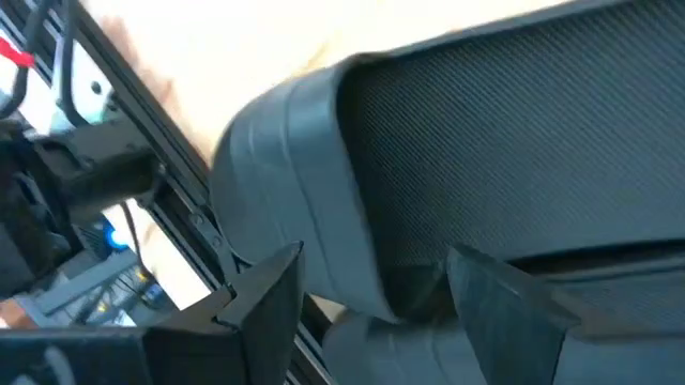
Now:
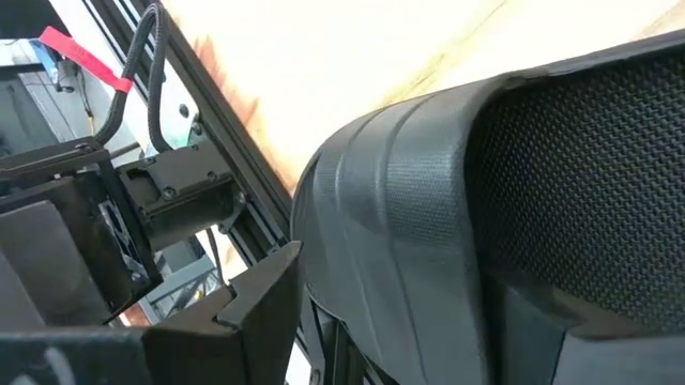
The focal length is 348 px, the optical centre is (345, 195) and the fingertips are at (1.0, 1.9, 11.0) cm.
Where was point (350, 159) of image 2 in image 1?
[259, 121]
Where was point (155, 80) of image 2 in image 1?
[65, 58]
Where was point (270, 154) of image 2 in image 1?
[187, 129]
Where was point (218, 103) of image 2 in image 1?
[132, 82]
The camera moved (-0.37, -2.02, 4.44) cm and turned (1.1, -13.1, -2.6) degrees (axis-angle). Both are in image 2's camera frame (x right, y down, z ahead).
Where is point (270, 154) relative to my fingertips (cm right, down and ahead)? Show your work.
Match in image 1: (187, 129)
Lens distortion: small
With the camera's turn undone = (187, 129) rotated by (-1.1, 13.1, 2.6) degrees = (278, 135)
Parallax in y = 135 - 154 = -19 px
Pixels from centre = 135 - 195 = -60 px
Depth = (focal length * move down - pixels from centre * move ahead) / parallax = (348 * (-2.02) - (-60) * 4.44) / (-19) = (-702.96 - (-266.4)) / (-19) = -436.56 / (-19) = 23.0 cm
Right of the camera = (x - centre x) * depth / focal length = (270 - 345) * 23.0 / 348 = -5.0 cm
Down from the camera = (y - centre y) * depth / focal length = (154 - 195) * 23.0 / 348 = -2.7 cm
Offset = (right, down, depth) - fingertips = (-5.0, -2.7, 23.0) - (1.0, 1.9, 11.0) = (-6.0, -4.6, 12.0) cm
Would closing now pinch that exact spot? no
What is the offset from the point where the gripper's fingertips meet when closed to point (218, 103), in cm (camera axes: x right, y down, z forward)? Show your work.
Match in image 1: (132, 82)
Lens distortion: small, but the shift is too small to rely on once the turn is undone
Depth by eye ≈ 24.0 cm
Right of the camera = (x - centre x) * depth / focal length = (218 - 345) * 24.0 / 348 = -8.8 cm
Down from the camera = (y - centre y) * depth / focal length = (103 - 195) * 24.0 / 348 = -6.3 cm
Offset = (right, down, depth) - fingertips = (-8.8, -6.3, 24.0) - (1.0, 1.9, 11.0) = (-9.8, -8.2, 13.0) cm
Would closing now pinch that exact spot? no
